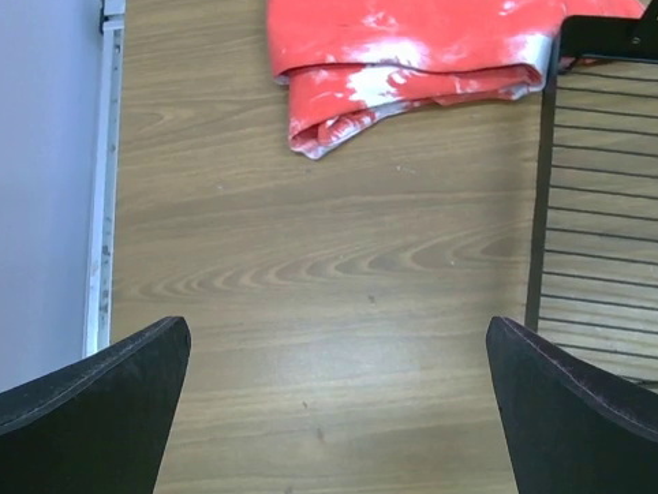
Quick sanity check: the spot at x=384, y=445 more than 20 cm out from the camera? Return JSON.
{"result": true}
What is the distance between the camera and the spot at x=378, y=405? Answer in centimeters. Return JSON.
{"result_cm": 40.7}
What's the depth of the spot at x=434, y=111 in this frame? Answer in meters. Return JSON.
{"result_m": 0.468}
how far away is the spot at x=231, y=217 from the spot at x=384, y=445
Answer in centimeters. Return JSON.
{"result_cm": 22.5}
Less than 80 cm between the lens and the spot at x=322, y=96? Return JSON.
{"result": true}
